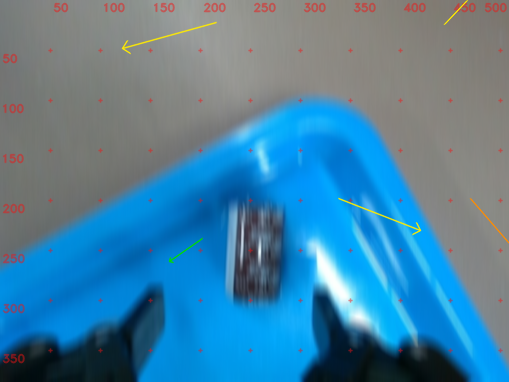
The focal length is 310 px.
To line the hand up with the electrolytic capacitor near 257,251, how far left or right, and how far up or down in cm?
Right by 1.0cm, up by 3.7cm
